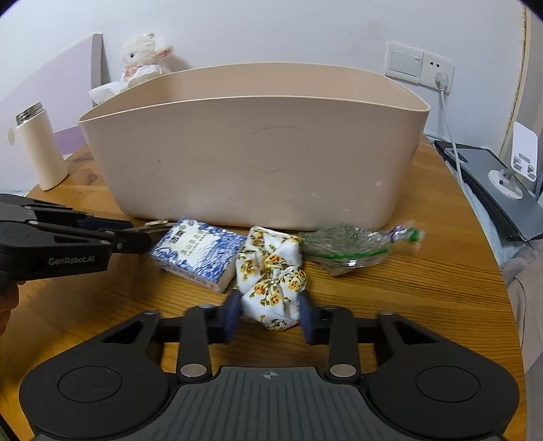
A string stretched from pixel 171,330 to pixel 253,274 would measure 7 cm.
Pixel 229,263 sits 17 cm from the camera.
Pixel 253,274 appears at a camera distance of 14 cm.
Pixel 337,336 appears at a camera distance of 7 cm.
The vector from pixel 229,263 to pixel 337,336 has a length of 11 cm.
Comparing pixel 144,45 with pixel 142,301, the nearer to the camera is pixel 142,301.
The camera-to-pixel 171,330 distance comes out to 8 cm.
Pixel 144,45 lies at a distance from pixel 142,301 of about 59 cm.
